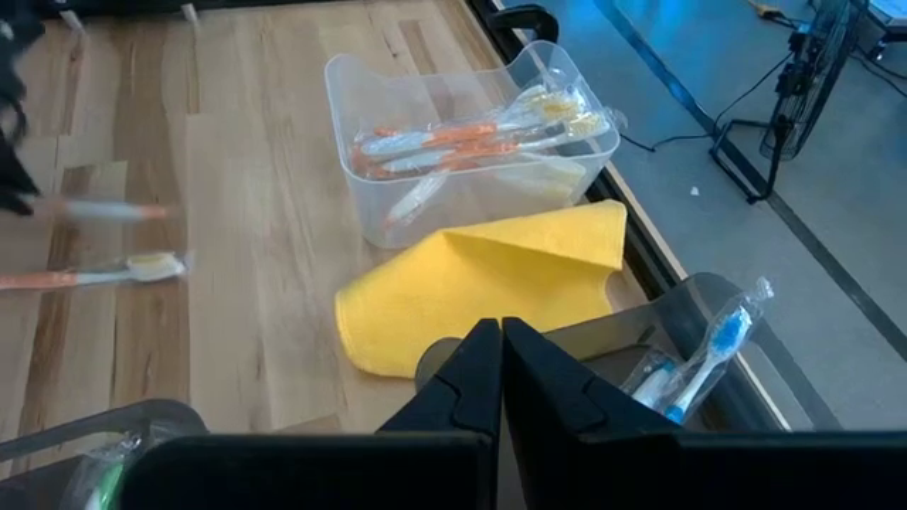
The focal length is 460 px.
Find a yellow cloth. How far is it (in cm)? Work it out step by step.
Pixel: (525, 268)
Endpoints: (340, 331), (622, 240)
Apparent size = sqrt((622 - 340)^2 + (331 - 240)^2) = 296 px
Physical size ≈ 20.2 cm
Depth = focal length * physical size / apparent size = 460 * 20.2 / 296 = 31.4 cm
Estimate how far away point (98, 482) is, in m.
0.189
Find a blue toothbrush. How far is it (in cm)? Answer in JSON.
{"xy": [726, 342], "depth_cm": 24.5}
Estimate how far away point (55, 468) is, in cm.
19.2
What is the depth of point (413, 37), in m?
0.515
